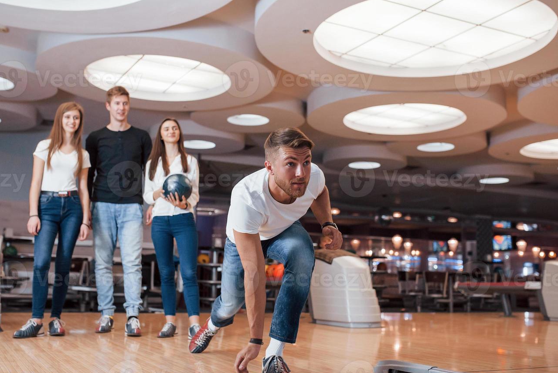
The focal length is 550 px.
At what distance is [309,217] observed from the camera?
18757mm

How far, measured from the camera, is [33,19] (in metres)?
5.15

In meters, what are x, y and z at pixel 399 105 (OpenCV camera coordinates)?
(1.75, -1.17, 7.96)

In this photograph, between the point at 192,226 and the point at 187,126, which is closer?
the point at 192,226

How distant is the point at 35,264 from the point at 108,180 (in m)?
0.67

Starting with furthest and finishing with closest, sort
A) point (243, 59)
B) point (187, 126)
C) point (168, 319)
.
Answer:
1. point (187, 126)
2. point (243, 59)
3. point (168, 319)

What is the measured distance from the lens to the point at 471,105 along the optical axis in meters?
7.31

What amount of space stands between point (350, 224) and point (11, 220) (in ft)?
43.8

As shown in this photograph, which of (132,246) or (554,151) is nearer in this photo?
(132,246)

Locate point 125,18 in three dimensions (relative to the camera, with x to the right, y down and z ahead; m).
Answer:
(-1.44, -1.57, 5.12)

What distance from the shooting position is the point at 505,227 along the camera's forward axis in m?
21.2

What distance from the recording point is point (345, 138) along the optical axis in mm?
10101

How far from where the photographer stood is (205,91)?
7.50 m

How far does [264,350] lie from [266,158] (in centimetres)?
141

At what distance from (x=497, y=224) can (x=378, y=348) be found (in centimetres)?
1929

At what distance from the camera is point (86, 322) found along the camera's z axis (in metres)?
4.38

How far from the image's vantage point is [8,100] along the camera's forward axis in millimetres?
7812

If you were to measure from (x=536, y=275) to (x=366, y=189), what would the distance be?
715 centimetres

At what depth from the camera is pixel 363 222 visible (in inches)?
807

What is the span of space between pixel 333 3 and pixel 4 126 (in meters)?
6.71

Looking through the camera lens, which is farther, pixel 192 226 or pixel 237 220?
pixel 192 226

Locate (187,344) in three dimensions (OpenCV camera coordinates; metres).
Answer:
(-0.50, 0.87, 2.97)

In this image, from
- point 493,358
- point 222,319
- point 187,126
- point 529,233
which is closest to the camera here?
point 222,319
